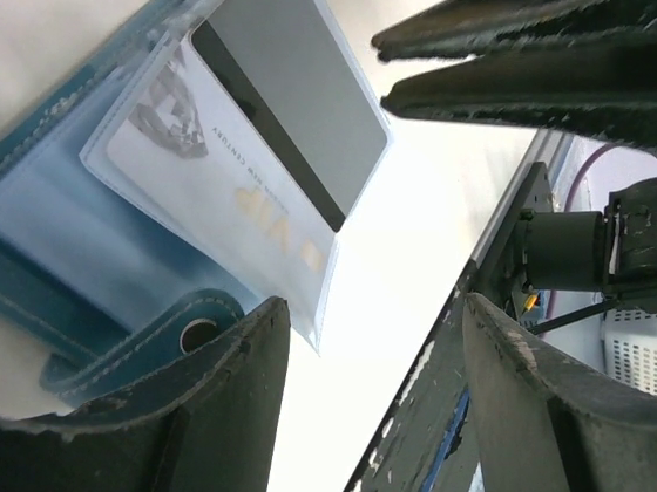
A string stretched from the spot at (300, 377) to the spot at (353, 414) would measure 4.3 cm.
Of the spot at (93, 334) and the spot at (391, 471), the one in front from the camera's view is the spot at (93, 334).
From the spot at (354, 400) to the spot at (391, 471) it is 5.3 cm.
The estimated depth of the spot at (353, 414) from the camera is 22.9 cm.
